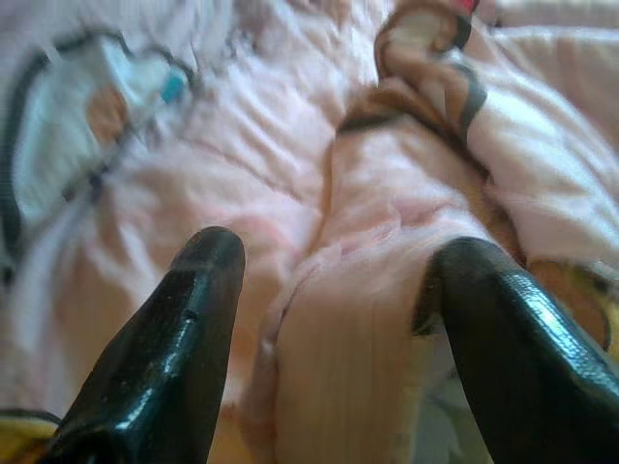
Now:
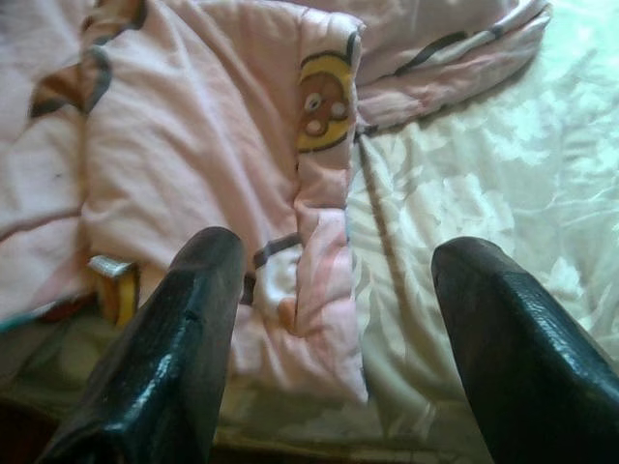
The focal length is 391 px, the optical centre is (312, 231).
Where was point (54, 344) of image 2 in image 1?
hidden
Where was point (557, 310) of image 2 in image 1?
on the gripper
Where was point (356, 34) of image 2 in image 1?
out of view
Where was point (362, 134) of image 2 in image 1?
out of view
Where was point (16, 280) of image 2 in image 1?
hidden
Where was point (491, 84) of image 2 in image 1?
out of view
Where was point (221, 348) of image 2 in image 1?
on the gripper
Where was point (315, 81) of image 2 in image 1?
out of view
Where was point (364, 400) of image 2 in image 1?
out of view
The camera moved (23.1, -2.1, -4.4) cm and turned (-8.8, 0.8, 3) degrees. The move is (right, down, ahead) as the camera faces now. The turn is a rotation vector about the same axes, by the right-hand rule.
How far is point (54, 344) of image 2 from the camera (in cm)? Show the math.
Same point in image 1: hidden, so can't triangulate
Depth ≈ 27.0 cm
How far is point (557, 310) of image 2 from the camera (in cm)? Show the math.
Same point in image 1: it moves with the camera, so can't triangulate
Depth ≈ 6.4 cm
